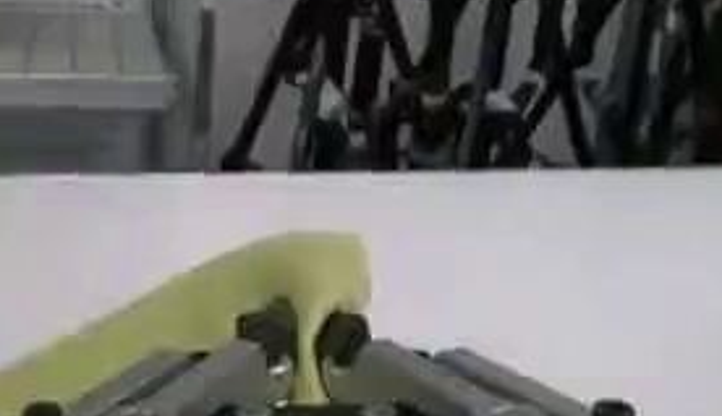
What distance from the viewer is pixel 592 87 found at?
151.9cm

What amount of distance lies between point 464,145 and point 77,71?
58.5 centimetres

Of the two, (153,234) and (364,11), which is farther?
(364,11)

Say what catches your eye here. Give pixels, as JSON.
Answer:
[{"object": "green cloth", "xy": [197, 330]}]

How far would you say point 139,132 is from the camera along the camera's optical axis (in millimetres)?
1413

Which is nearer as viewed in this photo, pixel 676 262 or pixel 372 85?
pixel 676 262

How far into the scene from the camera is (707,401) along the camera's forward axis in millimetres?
458

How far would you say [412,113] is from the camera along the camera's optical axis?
127.3 cm

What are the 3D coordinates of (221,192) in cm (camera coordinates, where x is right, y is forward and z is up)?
(-9.9, 59.8, 1.1)

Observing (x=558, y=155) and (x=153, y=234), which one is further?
(x=558, y=155)

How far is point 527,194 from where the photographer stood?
0.664 m

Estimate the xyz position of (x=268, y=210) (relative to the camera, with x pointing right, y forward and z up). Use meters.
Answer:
(-0.064, 0.582, -0.001)

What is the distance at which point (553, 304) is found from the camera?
0.520 metres

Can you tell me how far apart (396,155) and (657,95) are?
444mm

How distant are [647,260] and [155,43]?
81.4cm

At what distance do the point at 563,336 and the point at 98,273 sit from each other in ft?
0.846

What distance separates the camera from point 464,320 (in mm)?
491

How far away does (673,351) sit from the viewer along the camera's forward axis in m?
0.493
